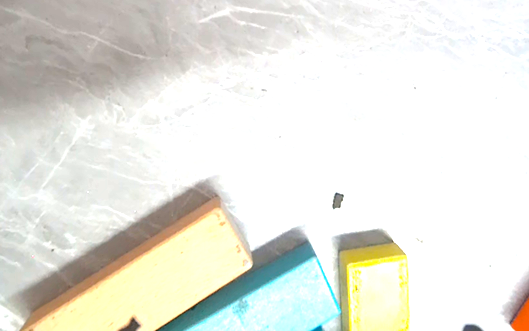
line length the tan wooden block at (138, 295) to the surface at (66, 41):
0.10 m
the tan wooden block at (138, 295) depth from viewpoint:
0.19 m
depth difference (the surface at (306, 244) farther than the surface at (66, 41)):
0.03 m
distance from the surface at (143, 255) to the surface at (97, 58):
0.08 m
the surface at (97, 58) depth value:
0.18 m
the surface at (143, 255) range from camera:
0.18 m
